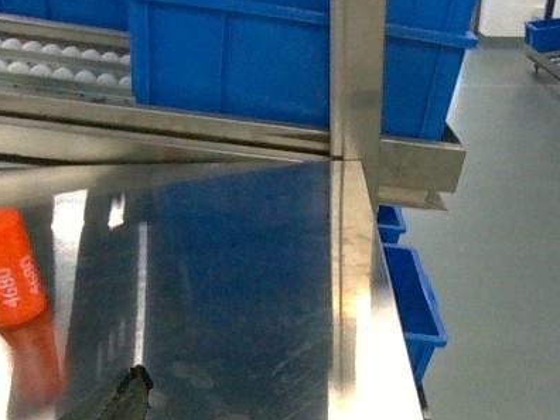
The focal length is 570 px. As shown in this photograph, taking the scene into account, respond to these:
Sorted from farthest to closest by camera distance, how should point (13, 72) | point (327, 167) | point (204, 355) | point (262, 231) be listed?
point (13, 72), point (327, 167), point (262, 231), point (204, 355)

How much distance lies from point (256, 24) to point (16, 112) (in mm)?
347

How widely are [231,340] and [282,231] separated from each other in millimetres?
186

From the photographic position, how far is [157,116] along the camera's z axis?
2.595 feet

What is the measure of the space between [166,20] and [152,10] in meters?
0.021

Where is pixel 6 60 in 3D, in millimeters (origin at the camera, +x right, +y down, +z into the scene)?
(-492, -269, 1083)

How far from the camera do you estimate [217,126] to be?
795 mm

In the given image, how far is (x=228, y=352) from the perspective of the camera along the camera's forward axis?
0.417m

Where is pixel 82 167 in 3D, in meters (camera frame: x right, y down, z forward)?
(-0.258, -0.054, 0.771)

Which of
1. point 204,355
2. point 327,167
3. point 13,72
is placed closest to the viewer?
point 204,355

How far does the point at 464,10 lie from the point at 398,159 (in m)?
0.212

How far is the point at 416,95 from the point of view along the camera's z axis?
80.1 cm

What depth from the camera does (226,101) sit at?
2.727ft

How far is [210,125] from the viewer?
79.4 cm

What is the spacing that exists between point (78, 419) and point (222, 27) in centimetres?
75.2

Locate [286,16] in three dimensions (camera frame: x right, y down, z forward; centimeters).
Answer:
(1.0, -25.2, 76.0)

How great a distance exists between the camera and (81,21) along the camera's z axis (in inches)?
49.11

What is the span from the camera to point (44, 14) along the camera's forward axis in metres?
1.242

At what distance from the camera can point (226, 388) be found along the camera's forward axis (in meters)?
0.381

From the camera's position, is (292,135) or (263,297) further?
(292,135)

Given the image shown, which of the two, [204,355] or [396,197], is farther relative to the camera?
[396,197]

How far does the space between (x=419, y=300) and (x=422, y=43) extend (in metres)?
0.579
